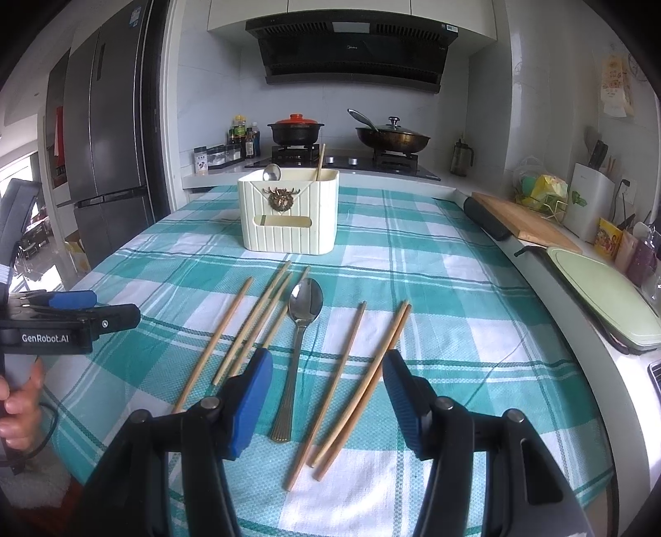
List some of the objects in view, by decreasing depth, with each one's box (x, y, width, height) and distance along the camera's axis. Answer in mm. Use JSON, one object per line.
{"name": "gas stove", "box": [245, 144, 195, 37], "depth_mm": 933}
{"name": "black pot with red lid", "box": [268, 114, 55, 33], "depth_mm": 918}
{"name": "frying pan", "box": [347, 109, 83, 45], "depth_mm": 833}
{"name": "metal spoon", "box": [263, 163, 19, 18], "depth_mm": 456}
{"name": "wooden cutting board", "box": [472, 192, 110, 61], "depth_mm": 419}
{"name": "cream utensil holder", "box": [238, 168, 101, 86], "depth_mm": 385}
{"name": "metal spoon", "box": [271, 278, 52, 165], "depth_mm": 298}
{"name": "wooden chopstick", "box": [212, 261, 79, 125], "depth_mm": 277}
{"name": "wooden chopstick", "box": [310, 300, 99, 168], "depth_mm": 239}
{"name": "wooden chopstick", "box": [228, 273, 64, 104], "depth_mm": 225}
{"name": "wooden chopstick", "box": [172, 276, 82, 137], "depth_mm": 212}
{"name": "wooden chopstick", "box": [313, 305, 98, 176], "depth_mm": 176}
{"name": "wooden chopstick", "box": [284, 302, 82, 189], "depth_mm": 166}

